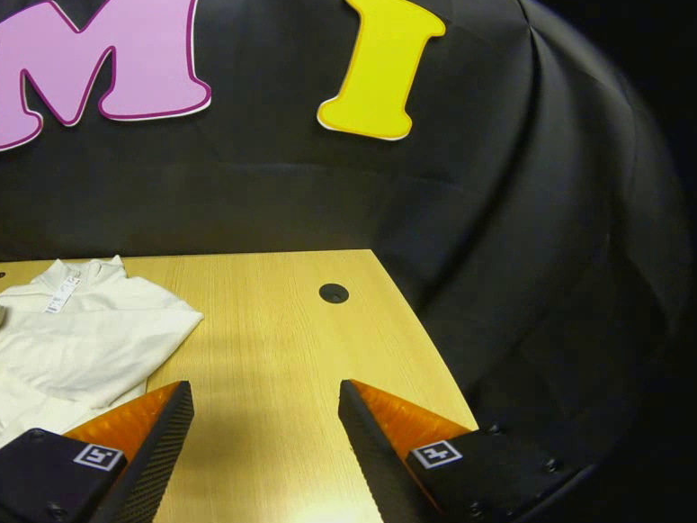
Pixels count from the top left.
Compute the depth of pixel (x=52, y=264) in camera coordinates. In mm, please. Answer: 364
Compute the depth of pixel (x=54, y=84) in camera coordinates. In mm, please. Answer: 145
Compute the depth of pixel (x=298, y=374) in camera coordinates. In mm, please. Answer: 366
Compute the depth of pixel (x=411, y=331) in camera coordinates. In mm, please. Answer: 499
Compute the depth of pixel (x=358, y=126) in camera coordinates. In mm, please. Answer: 418
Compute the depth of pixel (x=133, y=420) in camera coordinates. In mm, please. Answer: 77
